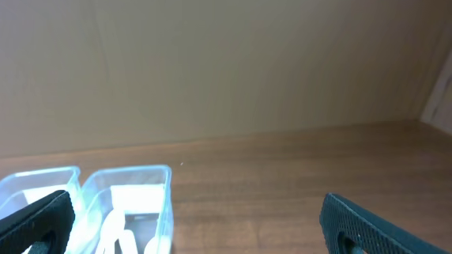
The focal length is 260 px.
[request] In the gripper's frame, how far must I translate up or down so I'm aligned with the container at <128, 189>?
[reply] Shift 22.4 cm down.
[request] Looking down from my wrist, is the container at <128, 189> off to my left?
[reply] Yes.
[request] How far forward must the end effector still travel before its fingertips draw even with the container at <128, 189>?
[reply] Roughly 25.9 cm ahead of the tips.
